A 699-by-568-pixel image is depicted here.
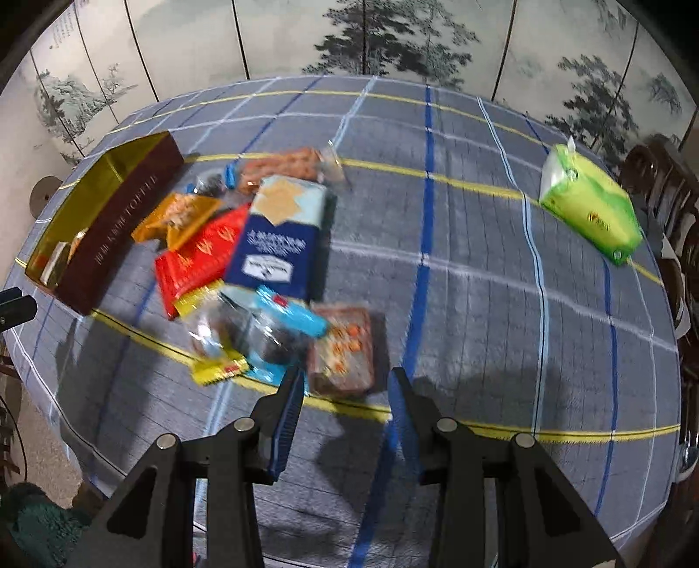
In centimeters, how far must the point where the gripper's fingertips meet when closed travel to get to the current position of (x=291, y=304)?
4.8

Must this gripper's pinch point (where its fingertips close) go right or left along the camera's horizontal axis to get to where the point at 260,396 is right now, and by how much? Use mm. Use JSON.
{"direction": "left", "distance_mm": 51}

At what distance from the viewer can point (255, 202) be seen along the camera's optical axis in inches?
7.16

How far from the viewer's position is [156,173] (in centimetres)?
22.7

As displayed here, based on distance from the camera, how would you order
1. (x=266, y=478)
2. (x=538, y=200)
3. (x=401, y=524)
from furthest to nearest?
(x=538, y=200)
(x=401, y=524)
(x=266, y=478)

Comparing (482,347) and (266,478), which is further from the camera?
(482,347)

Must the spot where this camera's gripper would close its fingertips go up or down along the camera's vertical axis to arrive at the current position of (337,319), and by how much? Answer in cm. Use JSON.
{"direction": "up", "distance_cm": 2.7}

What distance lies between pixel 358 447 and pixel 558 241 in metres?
0.25

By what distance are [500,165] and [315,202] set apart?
233 millimetres

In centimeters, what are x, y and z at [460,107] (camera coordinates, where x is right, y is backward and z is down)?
(19.2, -32.8, -32.3)

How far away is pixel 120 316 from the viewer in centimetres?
17.0

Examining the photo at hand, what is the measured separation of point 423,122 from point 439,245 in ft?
0.73

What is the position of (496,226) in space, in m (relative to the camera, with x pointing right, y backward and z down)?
(0.134, -0.204, -0.067)

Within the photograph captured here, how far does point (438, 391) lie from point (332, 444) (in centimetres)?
6.9

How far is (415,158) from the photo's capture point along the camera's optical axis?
0.807 feet

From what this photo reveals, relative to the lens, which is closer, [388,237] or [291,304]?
[291,304]

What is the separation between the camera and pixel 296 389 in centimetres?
10.0

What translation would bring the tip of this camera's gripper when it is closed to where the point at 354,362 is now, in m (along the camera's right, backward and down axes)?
(0.004, -0.006, -0.006)

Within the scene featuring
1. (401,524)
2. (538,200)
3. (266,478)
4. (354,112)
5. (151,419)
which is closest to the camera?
(266,478)

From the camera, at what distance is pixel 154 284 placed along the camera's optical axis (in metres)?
0.18

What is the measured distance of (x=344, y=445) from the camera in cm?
13.6

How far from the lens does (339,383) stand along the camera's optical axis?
131mm

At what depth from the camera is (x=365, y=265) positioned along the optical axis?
18.7cm

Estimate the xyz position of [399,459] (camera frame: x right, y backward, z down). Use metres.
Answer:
(0.031, -0.131, 0.089)

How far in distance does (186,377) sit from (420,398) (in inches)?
5.81

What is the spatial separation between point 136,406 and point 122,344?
55mm
